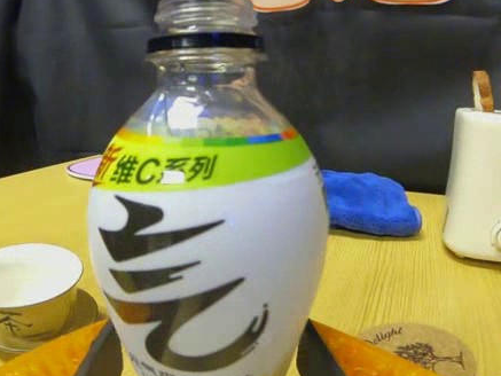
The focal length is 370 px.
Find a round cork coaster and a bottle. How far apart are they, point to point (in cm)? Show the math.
Round cork coaster: at (423, 344), depth ≈ 20.7 cm
Bottle: at (209, 212), depth ≈ 7.6 cm
Offset in the image plane ≈ 20.1 cm
Depth offset = 20.7 − 7.6 = 13.1 cm
Distance = √(offset in the image plane² + depth offset²) = √(20.1² + 13.1²) = 24.0 cm
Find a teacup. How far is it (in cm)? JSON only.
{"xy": [20, 281], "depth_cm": 22.2}
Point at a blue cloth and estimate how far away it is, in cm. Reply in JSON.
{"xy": [372, 209], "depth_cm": 41.8}
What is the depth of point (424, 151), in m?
0.576
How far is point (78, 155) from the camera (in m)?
1.067
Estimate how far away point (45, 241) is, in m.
0.421
